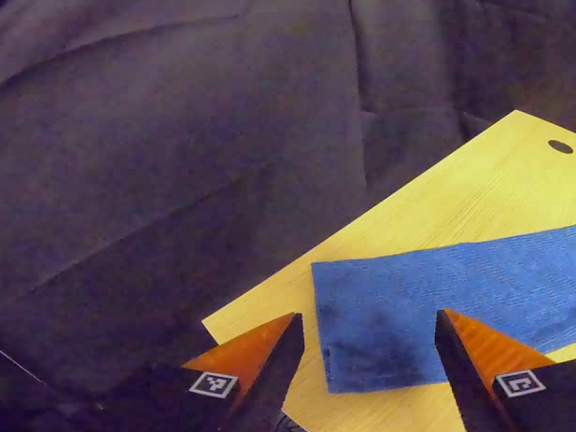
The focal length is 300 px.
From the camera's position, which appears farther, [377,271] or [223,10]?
[223,10]

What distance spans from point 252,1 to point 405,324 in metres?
0.60

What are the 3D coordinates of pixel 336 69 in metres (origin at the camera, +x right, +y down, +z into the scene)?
(0.081, -0.337, 0.534)

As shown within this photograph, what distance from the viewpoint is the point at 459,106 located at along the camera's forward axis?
580 millimetres

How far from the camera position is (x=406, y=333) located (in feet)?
0.63

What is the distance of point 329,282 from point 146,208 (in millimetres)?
419

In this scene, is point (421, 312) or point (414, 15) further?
point (414, 15)

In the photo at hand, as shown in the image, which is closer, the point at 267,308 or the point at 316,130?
the point at 267,308

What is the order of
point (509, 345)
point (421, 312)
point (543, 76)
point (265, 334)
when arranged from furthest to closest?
point (543, 76)
point (421, 312)
point (265, 334)
point (509, 345)

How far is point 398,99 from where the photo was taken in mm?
589

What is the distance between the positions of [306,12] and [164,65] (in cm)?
28.3

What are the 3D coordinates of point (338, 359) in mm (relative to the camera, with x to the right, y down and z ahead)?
(30, 117, 190)

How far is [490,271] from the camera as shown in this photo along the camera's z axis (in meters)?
0.21

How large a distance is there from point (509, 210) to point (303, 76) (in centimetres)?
45.7

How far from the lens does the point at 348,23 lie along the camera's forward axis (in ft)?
1.57

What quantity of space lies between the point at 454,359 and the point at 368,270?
0.15m

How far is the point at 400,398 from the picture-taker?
155 millimetres

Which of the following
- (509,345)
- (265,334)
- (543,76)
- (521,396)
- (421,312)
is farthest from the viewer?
(543,76)

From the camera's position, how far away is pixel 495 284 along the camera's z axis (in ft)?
0.66

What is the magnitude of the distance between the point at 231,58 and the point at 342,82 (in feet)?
0.77

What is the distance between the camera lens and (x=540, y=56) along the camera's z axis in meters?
0.34

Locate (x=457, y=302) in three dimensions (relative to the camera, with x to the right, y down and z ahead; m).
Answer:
(0.131, 0.081, 0.200)

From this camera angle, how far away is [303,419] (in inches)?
6.29
